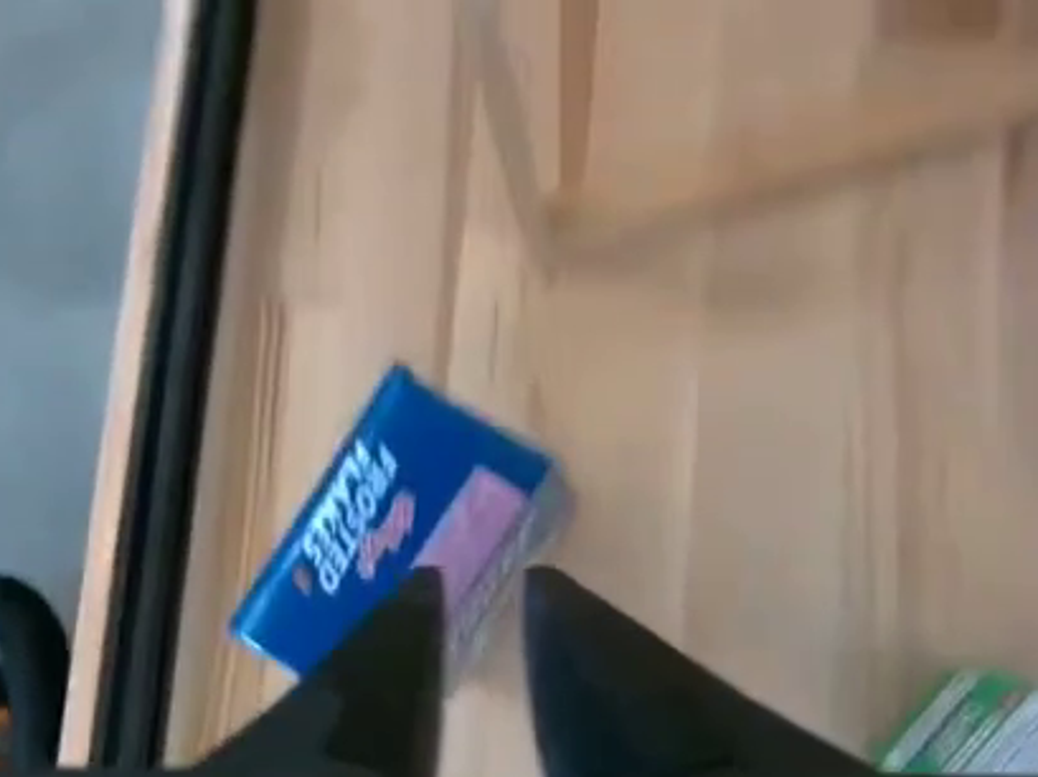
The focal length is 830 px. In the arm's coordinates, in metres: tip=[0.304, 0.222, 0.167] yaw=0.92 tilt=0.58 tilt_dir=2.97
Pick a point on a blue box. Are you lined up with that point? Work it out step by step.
Blue box: pixel (440, 493)
Going straight down, the gripper lands at: (603, 599)
Error right in the picture ~ -0.021 m
Error up in the picture ~ 0.021 m
Picture right, in the arm's axes = (cos(yaw), sin(yaw)) = (cos(0.92), sin(0.92)) = (0.606, 0.796)
Picture up, in the arm's axes = (-sin(yaw), cos(yaw)) = (-0.796, 0.606)
Move = error right * picture right + error up * picture up = -0.021 * (0.606, 0.796) + 0.021 * (-0.796, 0.606) = (-0.029, -0.004) m
Goal = tip + move = (0.304, 0.222) + (-0.029, -0.004) = (0.275, 0.218) m
Length of the move = sqrt((-0.029)**2 + (-0.004)**2) = 0.029 m
Lined up (within 0.02 m)? 0.029 >= 0.02, so no
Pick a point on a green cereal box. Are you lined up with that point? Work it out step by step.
Green cereal box: pixel (998, 724)
Going straight down, the gripper lands at: (603, 599)
Error right in the picture ~ 0.101 m
Error up in the picture ~ -0.031 m
Picture right, in the arm's axes = (cos(yaw), sin(yaw)) = (cos(0.92), sin(0.92)) = (0.606, 0.796)
Picture up, in the arm's axes = (-sin(yaw), cos(yaw)) = (-0.796, 0.606)
Move = error right * picture right + error up * picture up = 0.101 * (0.606, 0.796) + (-0.031) * (-0.796, 0.606) = (0.086, 0.062) m
Goal = tip + move = (0.304, 0.222) + (0.086, 0.062) = (0.390, 0.284) m
Length of the move = sqrt(0.086**2 + 0.062**2) = 0.106 m
Lined up (within 0.02 m)? 0.106 >= 0.02, so no
